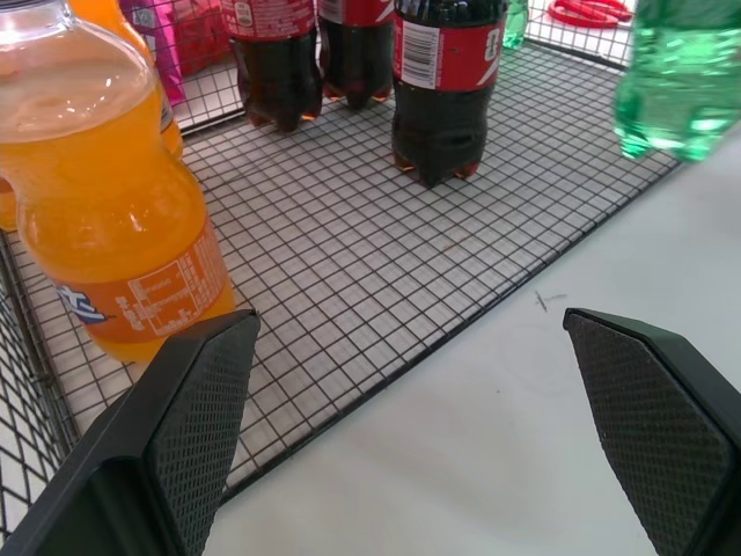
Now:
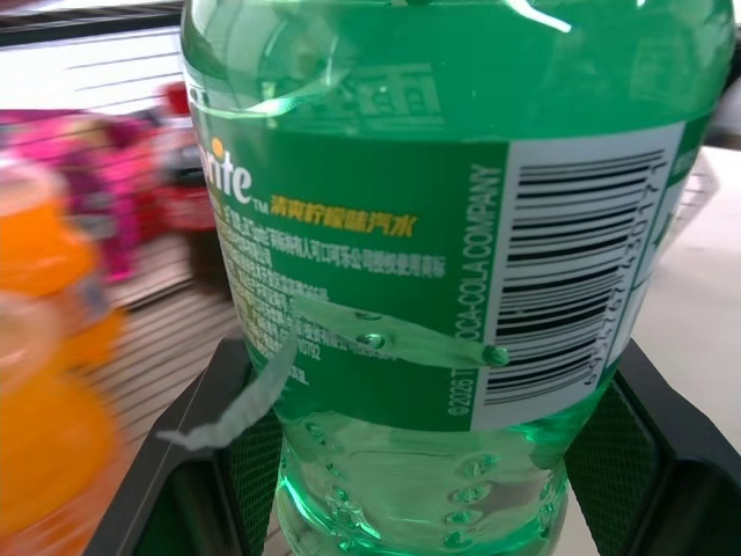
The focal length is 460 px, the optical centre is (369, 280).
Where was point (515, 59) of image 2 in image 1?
out of view
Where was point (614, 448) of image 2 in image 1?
on the gripper
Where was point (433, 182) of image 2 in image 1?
out of view
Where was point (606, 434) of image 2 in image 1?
on the gripper
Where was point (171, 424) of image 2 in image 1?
on the gripper
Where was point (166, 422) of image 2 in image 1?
on the gripper
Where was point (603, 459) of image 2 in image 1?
on the gripper
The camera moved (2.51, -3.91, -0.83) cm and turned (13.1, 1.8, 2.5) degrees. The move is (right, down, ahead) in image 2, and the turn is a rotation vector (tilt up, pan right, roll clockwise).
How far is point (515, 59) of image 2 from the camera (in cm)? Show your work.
Same point in image 1: out of view, so can't triangulate
Depth ≈ 4.4 cm
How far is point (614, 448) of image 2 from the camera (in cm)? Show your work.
Same point in image 1: it moves with the camera, so can't triangulate
Depth ≈ 6.6 cm
